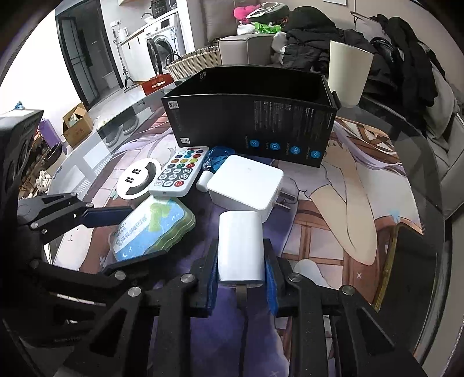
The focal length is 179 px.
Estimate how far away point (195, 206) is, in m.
0.164
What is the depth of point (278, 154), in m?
0.183
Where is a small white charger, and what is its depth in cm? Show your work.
Pixel: (241, 232)
Opposite edges: (217, 250), (263, 248)
Span in the image = sqrt((263 - 217)^2 + (250 - 248)^2) = 46 px
Actual span: about 2.6 cm
Distance = focal length * actual span / span in the image = 179 * 2.6 / 46 = 10.1 cm
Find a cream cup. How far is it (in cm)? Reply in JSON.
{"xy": [348, 73], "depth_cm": 20.7}
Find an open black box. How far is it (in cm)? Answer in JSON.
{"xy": [252, 122], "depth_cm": 15.9}
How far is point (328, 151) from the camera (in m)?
0.195
